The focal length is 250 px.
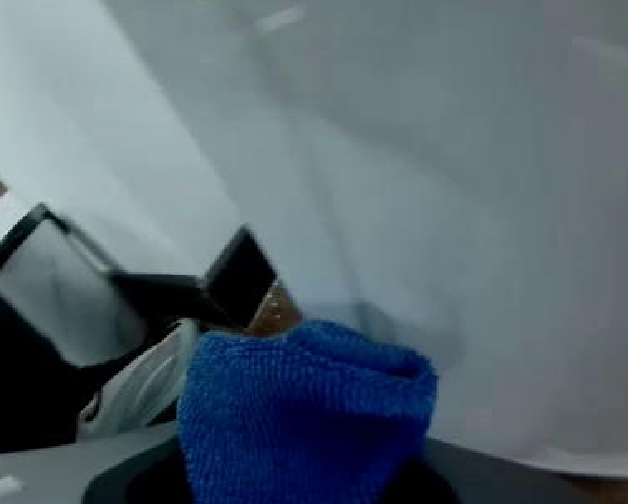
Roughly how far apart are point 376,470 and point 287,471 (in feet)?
0.091

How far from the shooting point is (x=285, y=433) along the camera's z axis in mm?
62

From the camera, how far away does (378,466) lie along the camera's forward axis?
0.192 ft

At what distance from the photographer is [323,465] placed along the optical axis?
6.0cm

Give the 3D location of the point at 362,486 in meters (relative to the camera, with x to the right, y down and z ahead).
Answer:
(0.017, 0.069, 0.056)

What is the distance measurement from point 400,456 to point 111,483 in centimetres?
8.4

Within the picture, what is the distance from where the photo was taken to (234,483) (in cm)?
5.2

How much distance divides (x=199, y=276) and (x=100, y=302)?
22.1 centimetres

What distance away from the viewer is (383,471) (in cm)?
5.8

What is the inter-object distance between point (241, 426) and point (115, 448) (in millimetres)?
44

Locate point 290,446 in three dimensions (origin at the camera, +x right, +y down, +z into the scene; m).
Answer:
(-0.005, 0.058, 0.061)

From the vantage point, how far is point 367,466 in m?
0.059

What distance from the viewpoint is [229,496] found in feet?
0.161

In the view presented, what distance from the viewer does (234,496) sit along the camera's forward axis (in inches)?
1.95

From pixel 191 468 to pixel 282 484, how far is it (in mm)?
29

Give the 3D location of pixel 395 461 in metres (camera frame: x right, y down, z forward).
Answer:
(0.027, 0.062, 0.060)

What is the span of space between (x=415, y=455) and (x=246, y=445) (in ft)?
0.181

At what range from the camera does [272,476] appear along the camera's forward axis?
0.056m
